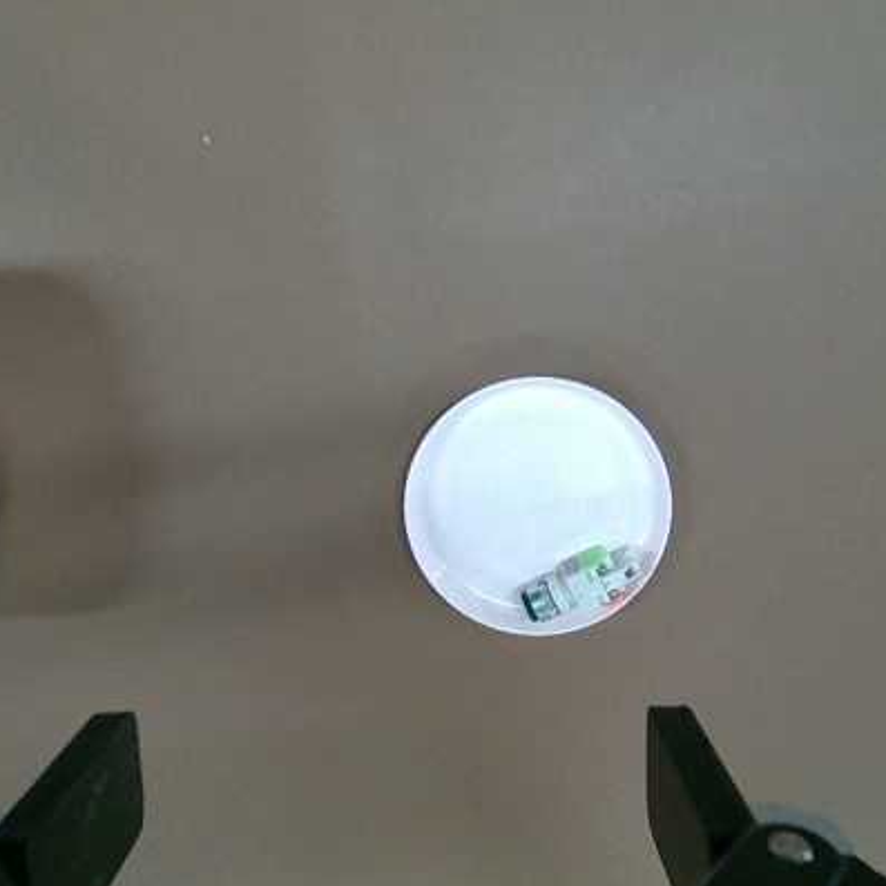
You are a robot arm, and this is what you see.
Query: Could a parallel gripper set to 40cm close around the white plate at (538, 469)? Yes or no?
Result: yes
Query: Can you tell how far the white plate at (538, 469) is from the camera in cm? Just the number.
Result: 60.5
